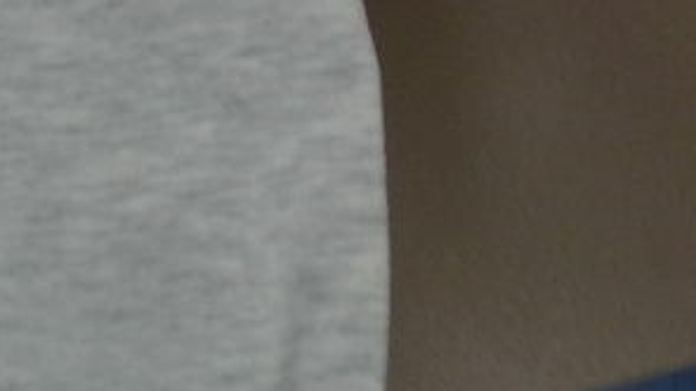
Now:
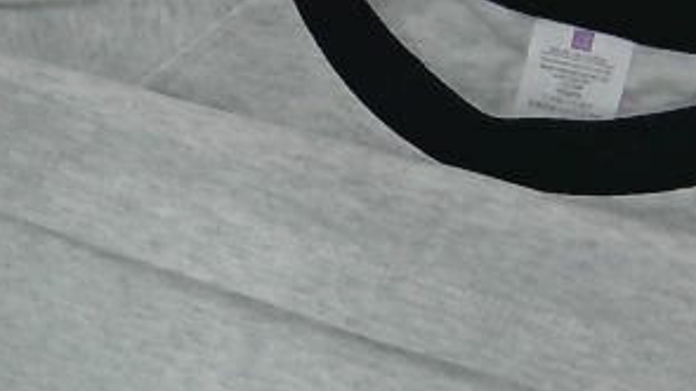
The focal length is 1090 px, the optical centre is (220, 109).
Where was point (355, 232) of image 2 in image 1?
out of view
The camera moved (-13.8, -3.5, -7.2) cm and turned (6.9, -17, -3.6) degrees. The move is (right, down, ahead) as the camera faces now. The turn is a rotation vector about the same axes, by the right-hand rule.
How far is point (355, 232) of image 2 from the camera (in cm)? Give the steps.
In image 1: out of view, so can't triangulate
Depth by eye ≈ 29.2 cm
